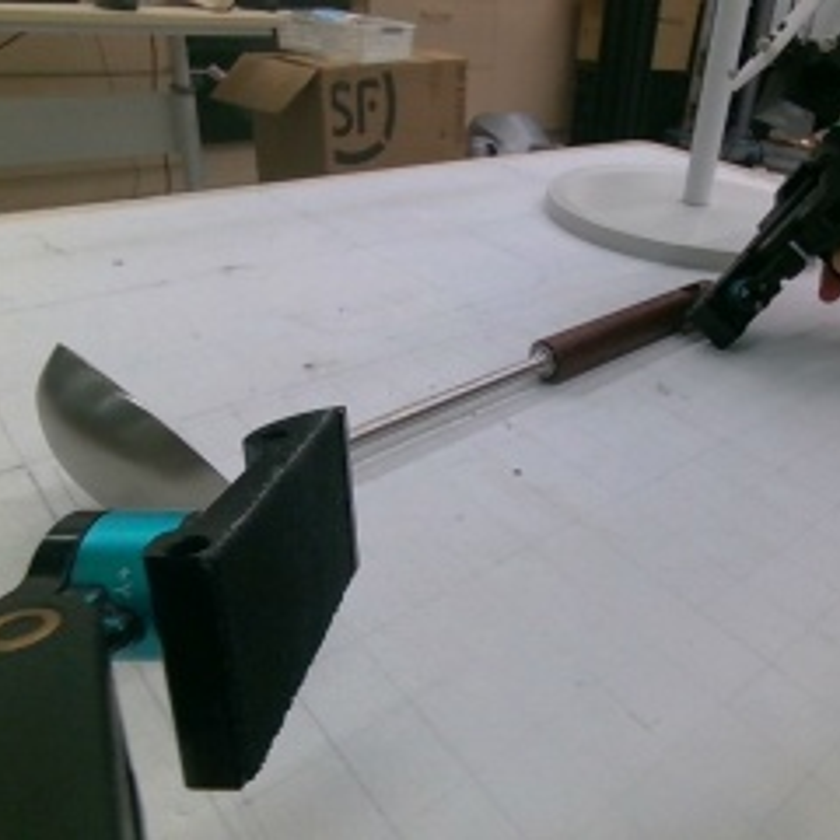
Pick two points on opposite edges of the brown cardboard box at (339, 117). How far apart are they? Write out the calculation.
True size ≈ 54.8 cm
Endpoints: (253, 117), (463, 117)
Apparent size = 463 − 253 = 210 px
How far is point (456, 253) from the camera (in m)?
0.44
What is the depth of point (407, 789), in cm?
16.1
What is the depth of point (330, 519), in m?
0.10
